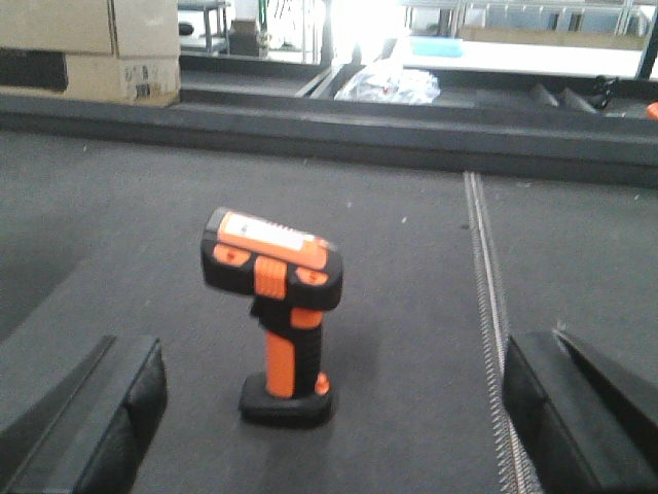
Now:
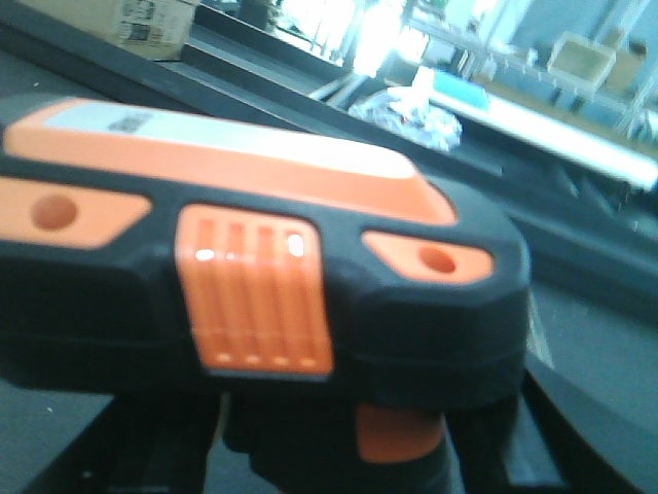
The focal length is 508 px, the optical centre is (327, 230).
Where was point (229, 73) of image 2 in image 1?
[220, 99]
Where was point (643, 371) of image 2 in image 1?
[571, 211]
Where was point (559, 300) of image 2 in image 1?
[505, 183]
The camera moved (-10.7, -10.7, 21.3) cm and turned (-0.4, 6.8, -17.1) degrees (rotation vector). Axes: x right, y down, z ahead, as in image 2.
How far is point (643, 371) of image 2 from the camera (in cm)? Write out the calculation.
In image 1: (571, 211)
Lens distortion: small
Without the rotation = (571, 211) rotated by (0.4, -6.8, 17.1) degrees = (497, 269)
Parallax in x = 497 − 643 = -146 px
Pixels from centre = 497 − 327 = 170 px
Depth = (focal length × move right − pixels from centre × move ahead) / parallax = (508 × (-10.7) − 170 × 21.3) / (-146) = (-5435.6 − 3621) / (-146) = -9056.6 / (-146) = 62.0 cm
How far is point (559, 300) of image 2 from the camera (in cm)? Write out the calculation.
In image 1: (505, 183)
Lens distortion: small
Without the rotation = (505, 183) rotated by (0.4, -6.8, 17.1) degrees = (447, 225)
Parallax in x = 447 − 559 = -112 px
Pixels from centre = 447 − 327 = 120 px
Depth = (focal length × move right − pixels from centre × move ahead) / parallax = (508 × (-10.7) − 120 × 21.3) / (-112) = (-5435.6 − 2556) / (-112) = -7991.6 / (-112) = 71.4 cm
